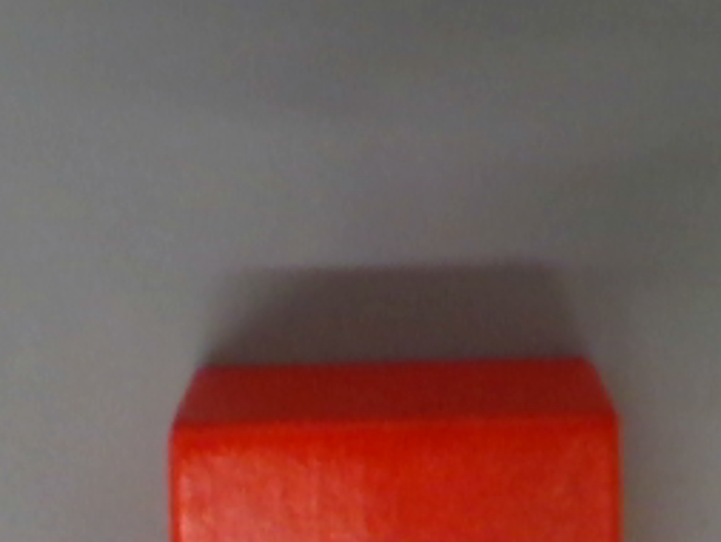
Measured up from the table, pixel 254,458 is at 0.8in.
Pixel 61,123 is 0.0in above the table.
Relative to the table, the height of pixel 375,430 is 0.7in.
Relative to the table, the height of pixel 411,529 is 0.8in.
